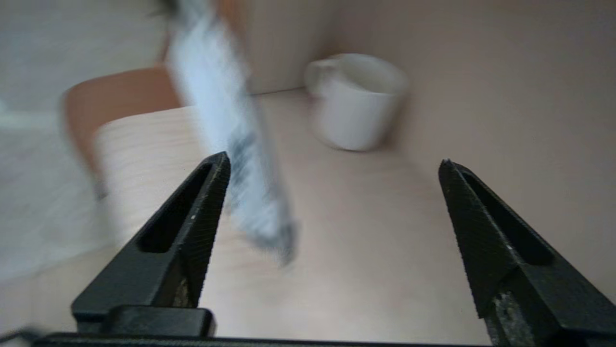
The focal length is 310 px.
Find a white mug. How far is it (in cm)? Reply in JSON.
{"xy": [358, 101], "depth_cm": 35.9}
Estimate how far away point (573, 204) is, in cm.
26.1
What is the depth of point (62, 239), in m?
1.016
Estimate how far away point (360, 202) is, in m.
0.360
